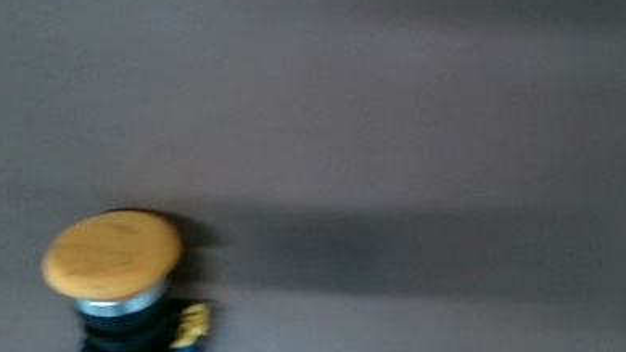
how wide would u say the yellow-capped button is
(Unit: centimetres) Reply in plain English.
The physical width of the yellow-capped button comes out to 3.9 cm.
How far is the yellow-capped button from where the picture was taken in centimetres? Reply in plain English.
The yellow-capped button appears at a camera distance of 18.6 cm.
